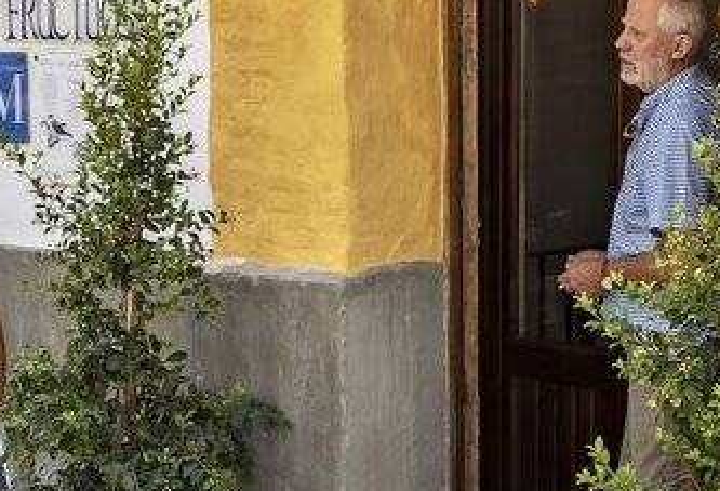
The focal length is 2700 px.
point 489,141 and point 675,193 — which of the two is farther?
point 489,141

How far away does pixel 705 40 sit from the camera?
7.37 m

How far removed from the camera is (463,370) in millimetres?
7838

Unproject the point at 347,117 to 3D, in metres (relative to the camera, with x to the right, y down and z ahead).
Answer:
(-0.04, -0.35, 7.41)

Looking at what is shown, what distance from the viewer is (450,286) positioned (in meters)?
7.77

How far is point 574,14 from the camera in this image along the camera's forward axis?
7.75 meters

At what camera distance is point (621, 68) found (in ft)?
23.7

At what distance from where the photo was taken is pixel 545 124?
7.87 m

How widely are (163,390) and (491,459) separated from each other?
1.22 meters

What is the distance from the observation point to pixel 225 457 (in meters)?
7.22

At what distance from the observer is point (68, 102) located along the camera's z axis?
8091 millimetres

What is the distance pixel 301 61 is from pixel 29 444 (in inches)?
51.4

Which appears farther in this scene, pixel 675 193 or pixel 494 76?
pixel 494 76

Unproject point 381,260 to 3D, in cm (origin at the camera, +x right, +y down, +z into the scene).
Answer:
(6, 4, 756)

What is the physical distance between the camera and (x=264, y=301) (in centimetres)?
759

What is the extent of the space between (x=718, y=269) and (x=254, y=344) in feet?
7.08

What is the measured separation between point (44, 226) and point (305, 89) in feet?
2.71

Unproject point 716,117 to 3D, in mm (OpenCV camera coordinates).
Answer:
(867, -310, 6557)

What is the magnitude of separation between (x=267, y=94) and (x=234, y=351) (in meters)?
0.74

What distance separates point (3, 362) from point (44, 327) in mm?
2496
